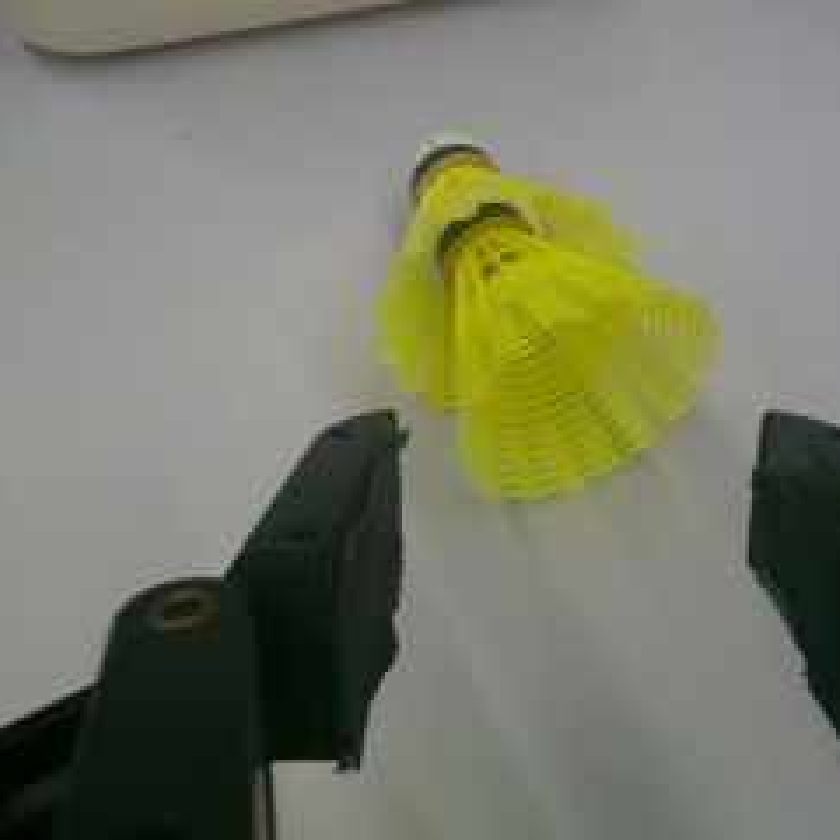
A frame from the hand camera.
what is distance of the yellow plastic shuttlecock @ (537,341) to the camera 173 mm
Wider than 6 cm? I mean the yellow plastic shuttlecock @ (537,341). yep
